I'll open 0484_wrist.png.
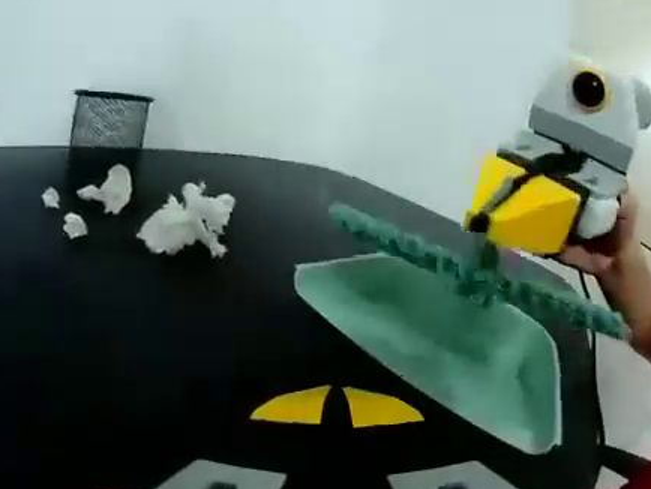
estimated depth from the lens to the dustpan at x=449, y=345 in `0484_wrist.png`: 18.8 centimeters
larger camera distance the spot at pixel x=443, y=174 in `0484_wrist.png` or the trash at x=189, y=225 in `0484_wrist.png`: the spot at pixel x=443, y=174 in `0484_wrist.png`
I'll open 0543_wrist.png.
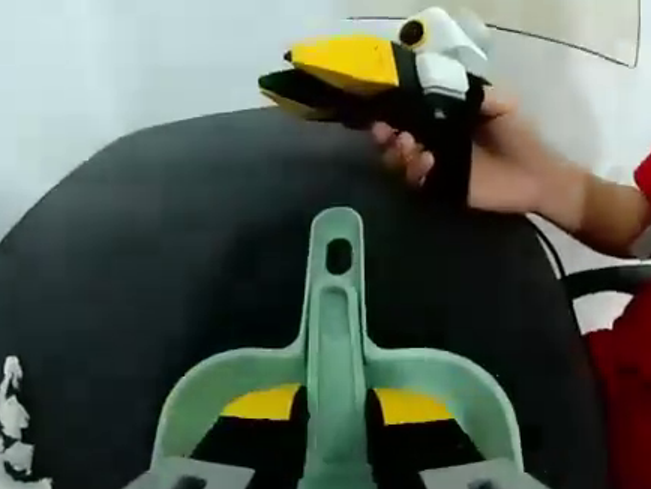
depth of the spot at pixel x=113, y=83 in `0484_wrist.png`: 39.7 centimeters
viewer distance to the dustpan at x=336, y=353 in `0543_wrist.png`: 12.3 centimeters
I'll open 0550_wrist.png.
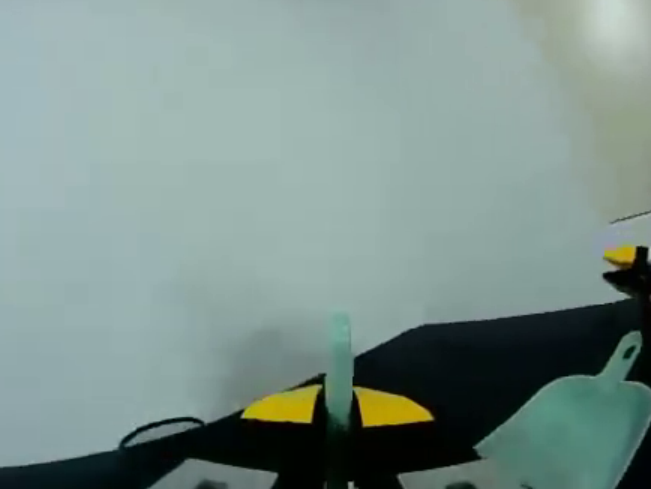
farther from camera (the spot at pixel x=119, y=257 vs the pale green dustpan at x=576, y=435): the spot at pixel x=119, y=257
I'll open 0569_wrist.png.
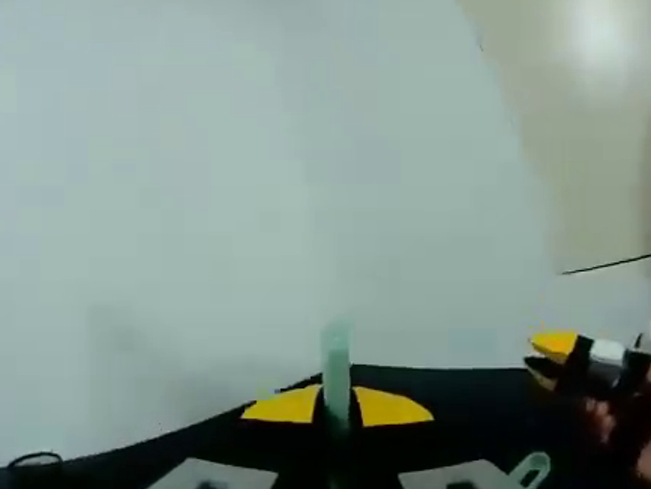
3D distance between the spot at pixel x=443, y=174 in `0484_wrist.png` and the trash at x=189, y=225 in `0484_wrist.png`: 63.4 centimeters
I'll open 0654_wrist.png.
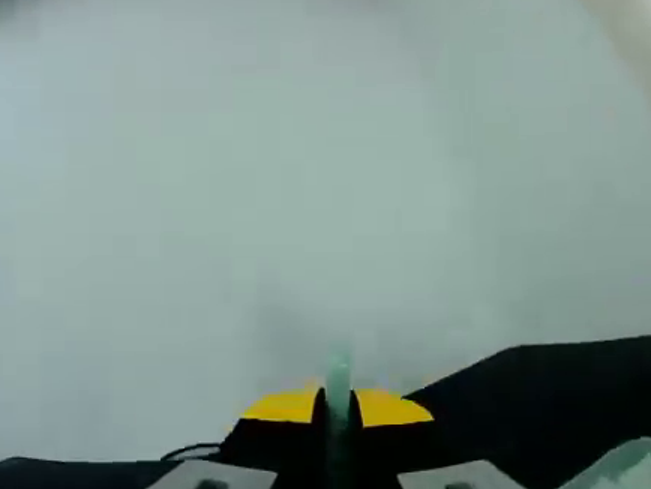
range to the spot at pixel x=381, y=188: 65.1 centimeters
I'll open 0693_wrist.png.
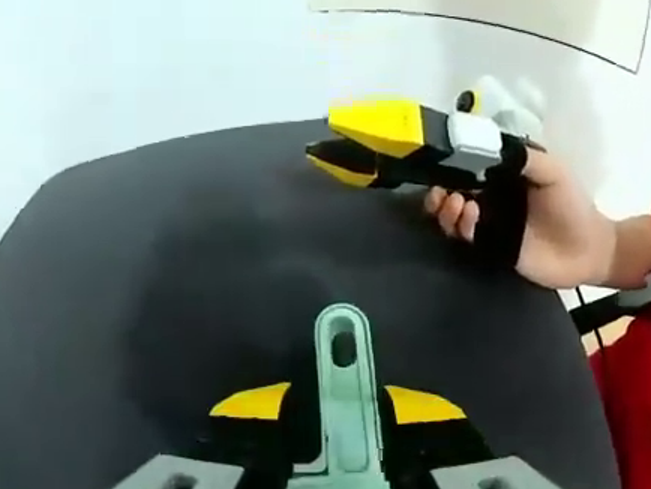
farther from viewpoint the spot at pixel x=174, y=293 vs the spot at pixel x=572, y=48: the spot at pixel x=572, y=48
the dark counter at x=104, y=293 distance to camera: 22.7 centimeters
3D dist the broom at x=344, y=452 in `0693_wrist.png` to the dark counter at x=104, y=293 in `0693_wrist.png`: 23.6 centimeters
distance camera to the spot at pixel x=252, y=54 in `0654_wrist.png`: 65.5 centimeters
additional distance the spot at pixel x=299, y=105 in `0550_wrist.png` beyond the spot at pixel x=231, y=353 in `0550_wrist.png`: 18.7 centimeters
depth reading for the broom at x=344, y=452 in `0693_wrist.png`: 11.4 centimeters
